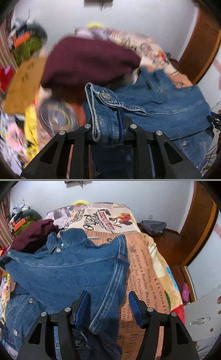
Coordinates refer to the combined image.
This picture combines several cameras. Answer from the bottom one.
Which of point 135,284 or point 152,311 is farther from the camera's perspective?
point 135,284

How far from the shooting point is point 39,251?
0.28 m

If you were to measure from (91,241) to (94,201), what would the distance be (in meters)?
1.21

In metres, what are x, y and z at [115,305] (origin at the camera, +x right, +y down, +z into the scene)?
(0.011, 0.050, 0.120)

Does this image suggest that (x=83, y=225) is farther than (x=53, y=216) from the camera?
No

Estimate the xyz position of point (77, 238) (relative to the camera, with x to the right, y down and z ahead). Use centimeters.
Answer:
(-11.3, -12.6, 28.6)

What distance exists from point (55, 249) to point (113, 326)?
0.982 ft

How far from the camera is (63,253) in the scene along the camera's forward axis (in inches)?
10.23

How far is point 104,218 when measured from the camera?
486mm

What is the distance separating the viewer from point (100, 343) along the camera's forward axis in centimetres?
9.0

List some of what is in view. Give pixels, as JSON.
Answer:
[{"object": "jacket", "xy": [72, 274]}]

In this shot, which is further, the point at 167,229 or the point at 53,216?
the point at 167,229

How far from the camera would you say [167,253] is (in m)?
1.01

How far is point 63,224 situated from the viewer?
0.45m

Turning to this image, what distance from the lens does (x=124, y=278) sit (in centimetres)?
14.9

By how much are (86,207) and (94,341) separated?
0.75 m

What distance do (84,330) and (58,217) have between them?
73.1cm

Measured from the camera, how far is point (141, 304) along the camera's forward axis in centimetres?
8.4
